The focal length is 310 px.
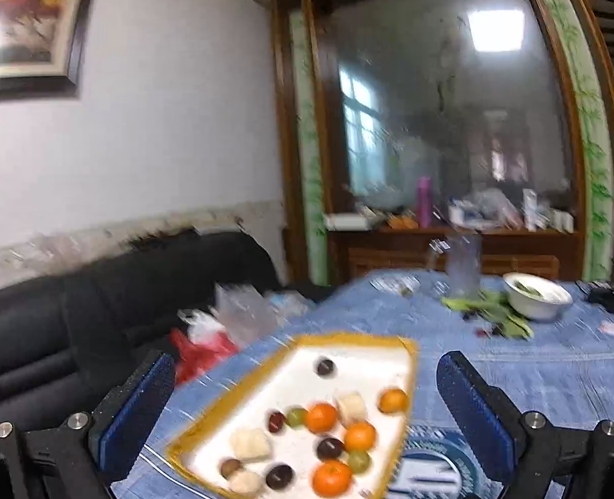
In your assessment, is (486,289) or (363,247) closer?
(486,289)

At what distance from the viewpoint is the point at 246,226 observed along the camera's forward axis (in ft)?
5.708

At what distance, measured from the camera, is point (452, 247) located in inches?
23.78

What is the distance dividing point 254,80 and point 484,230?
62.24 inches

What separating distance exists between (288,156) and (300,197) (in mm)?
245

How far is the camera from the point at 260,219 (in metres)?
1.835

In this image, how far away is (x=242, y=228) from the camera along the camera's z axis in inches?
59.76

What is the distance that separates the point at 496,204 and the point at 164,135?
4.969 feet

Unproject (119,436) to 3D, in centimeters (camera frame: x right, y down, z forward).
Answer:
(-4.9, 4.8, 5.9)

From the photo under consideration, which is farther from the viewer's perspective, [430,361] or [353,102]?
[353,102]

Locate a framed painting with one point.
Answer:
(0, 17)

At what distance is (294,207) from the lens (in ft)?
5.647

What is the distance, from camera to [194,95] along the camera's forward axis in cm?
139.5

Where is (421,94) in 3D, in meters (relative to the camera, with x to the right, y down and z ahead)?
(0.562, -0.768, 1.323)

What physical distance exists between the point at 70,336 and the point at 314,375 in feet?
2.575

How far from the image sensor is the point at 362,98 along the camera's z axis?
151.4 centimetres

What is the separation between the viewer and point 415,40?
126.1 centimetres

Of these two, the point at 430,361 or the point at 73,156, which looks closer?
the point at 430,361
